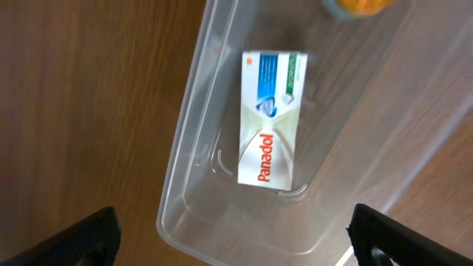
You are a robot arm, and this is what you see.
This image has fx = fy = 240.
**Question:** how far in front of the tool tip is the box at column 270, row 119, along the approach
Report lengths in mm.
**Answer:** 123

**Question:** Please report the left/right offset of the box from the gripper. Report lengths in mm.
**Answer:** 29 to the right

